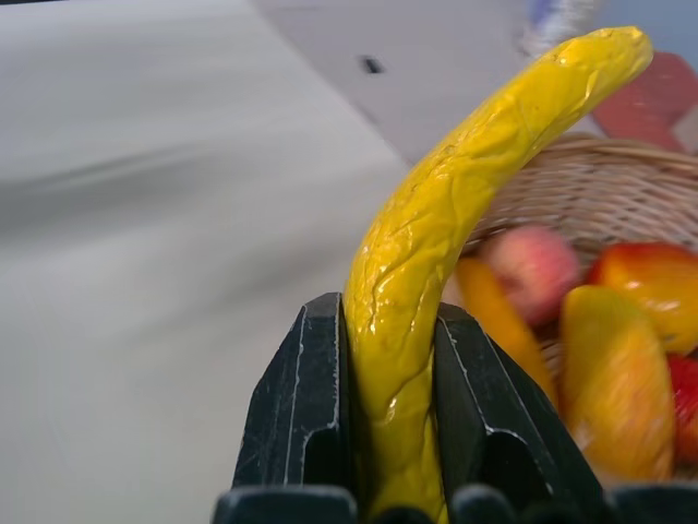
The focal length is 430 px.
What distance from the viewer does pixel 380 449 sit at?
7.2 centimetres

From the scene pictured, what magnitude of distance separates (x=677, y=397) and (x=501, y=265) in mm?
103

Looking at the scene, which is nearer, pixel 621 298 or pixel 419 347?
pixel 419 347

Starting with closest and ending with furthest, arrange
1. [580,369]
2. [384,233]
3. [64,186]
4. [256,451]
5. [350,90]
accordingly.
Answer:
1. [256,451]
2. [384,233]
3. [580,369]
4. [64,186]
5. [350,90]

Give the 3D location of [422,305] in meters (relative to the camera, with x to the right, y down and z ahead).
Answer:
(0.014, 0.008, 0.077)

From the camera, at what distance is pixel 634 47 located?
3.61 inches

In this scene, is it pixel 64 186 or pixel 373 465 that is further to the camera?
pixel 64 186

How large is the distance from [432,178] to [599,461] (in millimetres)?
160

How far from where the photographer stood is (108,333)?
0.795ft

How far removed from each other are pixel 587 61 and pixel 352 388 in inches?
3.21

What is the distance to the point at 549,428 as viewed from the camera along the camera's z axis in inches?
2.37

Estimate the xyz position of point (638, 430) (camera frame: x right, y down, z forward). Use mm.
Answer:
(121, 70, 175)

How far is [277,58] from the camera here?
46.0cm

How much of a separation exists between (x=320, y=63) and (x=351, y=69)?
1.37 inches

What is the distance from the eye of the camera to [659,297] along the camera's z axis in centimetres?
21.8

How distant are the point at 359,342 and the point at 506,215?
0.20m

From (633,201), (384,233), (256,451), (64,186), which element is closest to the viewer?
(256,451)

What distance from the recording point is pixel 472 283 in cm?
22.7

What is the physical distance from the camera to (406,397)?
0.07 meters

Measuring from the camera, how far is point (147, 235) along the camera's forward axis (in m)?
0.29

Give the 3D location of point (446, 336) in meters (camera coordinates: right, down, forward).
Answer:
(0.019, 0.014, 0.077)

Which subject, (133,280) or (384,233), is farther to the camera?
(133,280)
